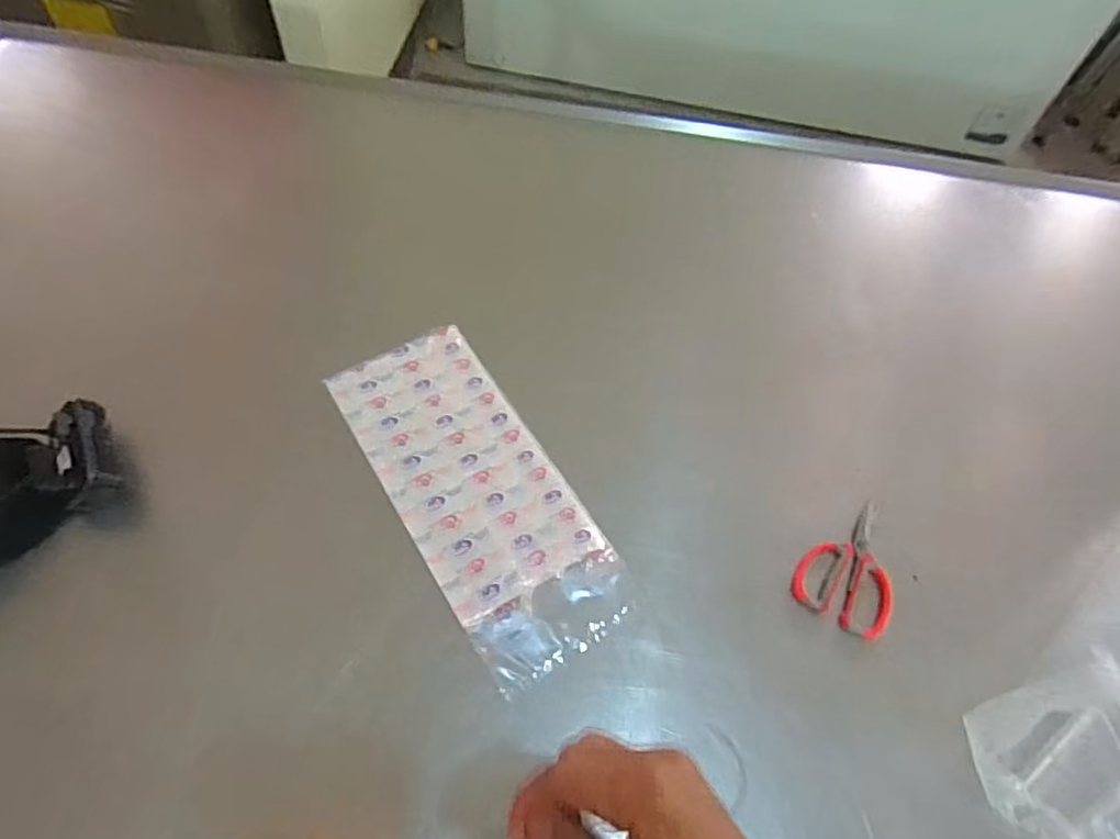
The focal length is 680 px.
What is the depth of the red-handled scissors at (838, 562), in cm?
66.1
